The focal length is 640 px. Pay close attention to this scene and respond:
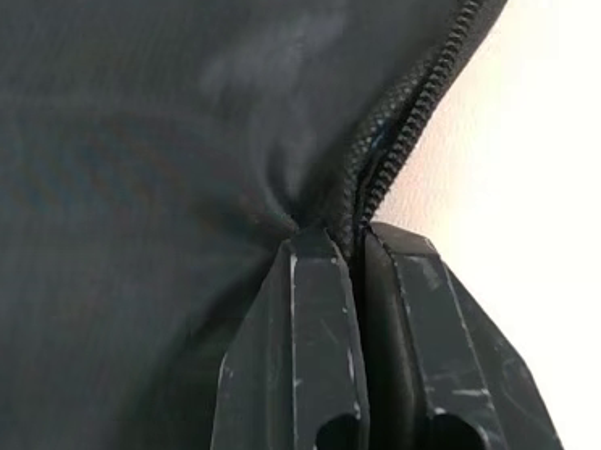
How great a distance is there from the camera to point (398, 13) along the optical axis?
0.379 ft

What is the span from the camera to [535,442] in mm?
59

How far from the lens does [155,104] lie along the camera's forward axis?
0.378 feet

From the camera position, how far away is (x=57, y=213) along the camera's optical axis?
110 millimetres

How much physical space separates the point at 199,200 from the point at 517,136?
0.060 metres

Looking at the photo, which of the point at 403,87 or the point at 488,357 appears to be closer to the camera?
the point at 488,357

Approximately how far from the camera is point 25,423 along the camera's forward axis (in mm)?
98

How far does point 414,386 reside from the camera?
0.205ft

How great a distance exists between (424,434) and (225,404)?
20 mm

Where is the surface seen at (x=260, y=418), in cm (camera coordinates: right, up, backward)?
(-0.4, -1.8, -6.1)

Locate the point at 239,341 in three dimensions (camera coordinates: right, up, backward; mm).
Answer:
(-7, -13, -71)

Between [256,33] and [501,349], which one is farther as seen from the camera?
[256,33]

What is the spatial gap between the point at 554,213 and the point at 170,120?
0.071 m

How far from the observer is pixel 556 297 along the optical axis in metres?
0.109

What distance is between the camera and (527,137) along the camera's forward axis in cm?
11.9

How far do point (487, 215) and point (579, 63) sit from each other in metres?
0.041

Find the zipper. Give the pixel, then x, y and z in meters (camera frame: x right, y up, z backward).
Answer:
(466,10), at (0.030, 0.039, -0.115)
